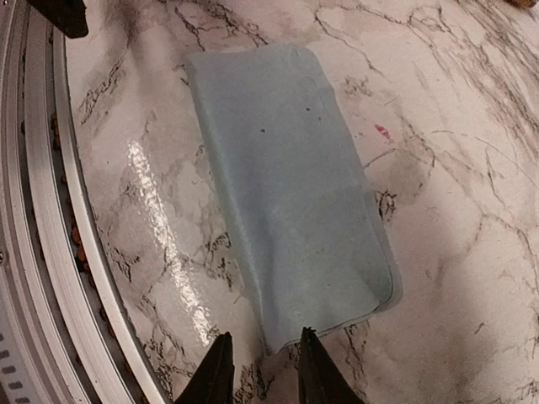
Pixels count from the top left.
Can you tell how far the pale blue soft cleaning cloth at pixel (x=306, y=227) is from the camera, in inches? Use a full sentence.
From the viewpoint of this photo, the pale blue soft cleaning cloth at pixel (x=306, y=227) is 4.8 inches away.
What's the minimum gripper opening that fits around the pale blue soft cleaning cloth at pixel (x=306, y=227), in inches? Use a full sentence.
The pale blue soft cleaning cloth at pixel (x=306, y=227) is roughly 2.6 inches across.
